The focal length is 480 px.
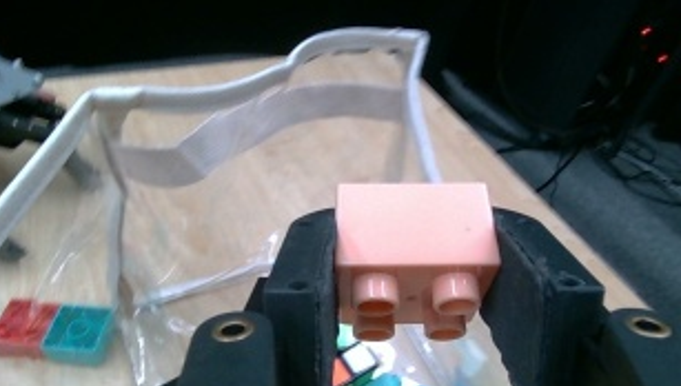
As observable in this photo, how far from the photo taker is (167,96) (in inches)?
7.54

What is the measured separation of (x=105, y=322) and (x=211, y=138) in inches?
6.09

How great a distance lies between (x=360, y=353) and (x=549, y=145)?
5.455 feet

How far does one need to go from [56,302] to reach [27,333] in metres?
0.042

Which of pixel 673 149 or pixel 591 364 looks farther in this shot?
pixel 673 149

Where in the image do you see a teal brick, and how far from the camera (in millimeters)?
[80,336], 308 millimeters

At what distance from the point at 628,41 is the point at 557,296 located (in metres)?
1.975

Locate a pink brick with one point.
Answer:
(413, 247)

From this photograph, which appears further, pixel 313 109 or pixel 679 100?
pixel 679 100

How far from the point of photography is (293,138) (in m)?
0.518

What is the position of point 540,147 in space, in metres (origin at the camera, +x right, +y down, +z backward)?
(0.738, -0.168, -1.746)

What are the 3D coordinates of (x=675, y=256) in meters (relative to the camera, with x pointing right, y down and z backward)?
(1.066, 0.200, -1.455)

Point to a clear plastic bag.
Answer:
(238, 147)

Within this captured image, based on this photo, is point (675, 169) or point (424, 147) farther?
point (675, 169)

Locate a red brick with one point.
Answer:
[21, 324]

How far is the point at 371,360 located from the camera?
0.933 ft

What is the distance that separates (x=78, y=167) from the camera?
409mm

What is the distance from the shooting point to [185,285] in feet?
1.198

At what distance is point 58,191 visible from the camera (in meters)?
0.418

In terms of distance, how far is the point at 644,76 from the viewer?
1703mm

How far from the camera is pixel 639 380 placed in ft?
0.176
